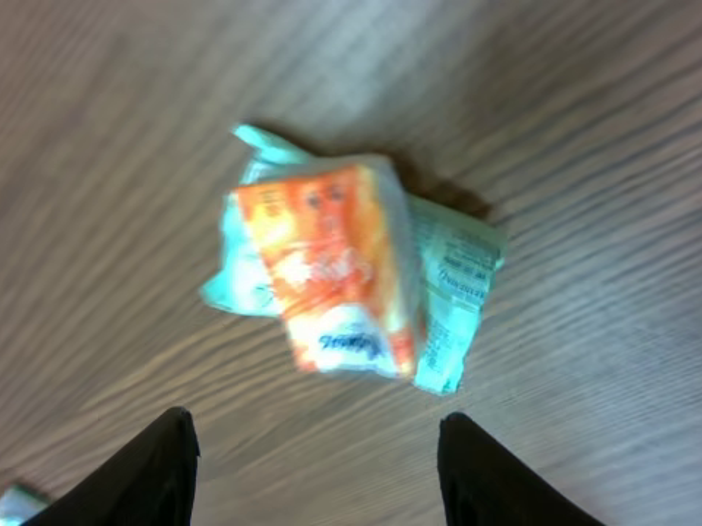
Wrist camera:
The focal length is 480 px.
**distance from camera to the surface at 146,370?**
About 267 millimetres

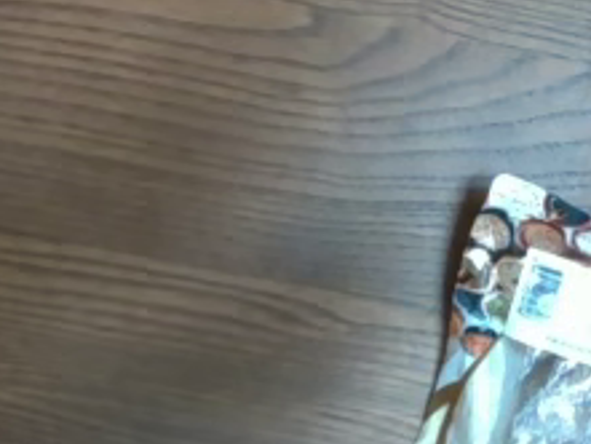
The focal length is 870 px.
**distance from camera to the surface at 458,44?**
About 388 millimetres

